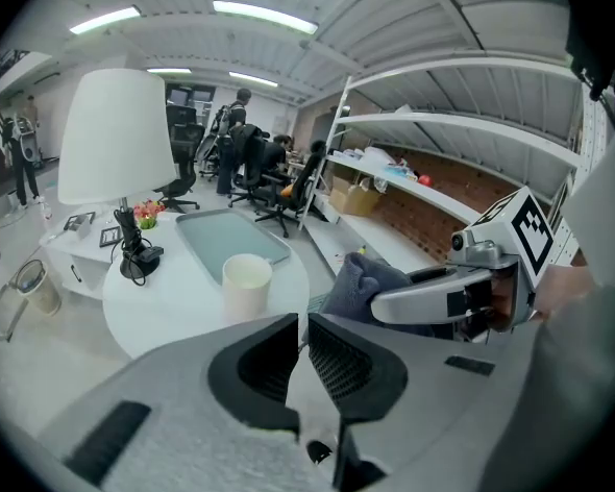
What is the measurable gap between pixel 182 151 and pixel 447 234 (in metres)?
2.411

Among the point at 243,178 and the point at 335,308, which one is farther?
the point at 243,178

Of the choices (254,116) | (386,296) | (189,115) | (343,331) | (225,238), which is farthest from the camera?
(254,116)

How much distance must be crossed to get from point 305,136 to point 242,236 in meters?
4.498

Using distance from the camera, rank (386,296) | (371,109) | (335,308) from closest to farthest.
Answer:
(386,296)
(335,308)
(371,109)

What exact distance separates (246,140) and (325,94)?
10.072ft

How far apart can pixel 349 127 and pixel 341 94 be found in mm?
1964

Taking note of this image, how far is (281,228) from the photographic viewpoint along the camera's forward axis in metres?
1.959

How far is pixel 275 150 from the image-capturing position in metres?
2.065

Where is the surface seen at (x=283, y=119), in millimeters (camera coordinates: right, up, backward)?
(-810, 4347, -4440)

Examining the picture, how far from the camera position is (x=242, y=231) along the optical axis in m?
0.494

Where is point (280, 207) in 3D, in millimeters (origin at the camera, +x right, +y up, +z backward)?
(-335, 481, -1934)

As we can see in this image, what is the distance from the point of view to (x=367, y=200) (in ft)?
4.131

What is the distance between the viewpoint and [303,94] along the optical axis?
3.491 meters

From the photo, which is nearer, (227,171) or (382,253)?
(382,253)

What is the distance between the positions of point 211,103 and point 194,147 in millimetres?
4612

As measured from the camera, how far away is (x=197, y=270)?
1.026 feet

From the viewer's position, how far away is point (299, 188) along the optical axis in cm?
162.3

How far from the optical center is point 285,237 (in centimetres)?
182.9

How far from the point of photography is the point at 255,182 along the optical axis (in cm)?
189.0

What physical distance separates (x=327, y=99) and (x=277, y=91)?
203.0cm

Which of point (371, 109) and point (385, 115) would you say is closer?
point (385, 115)

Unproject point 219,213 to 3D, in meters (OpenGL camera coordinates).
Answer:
(-0.336, 0.124, -0.544)
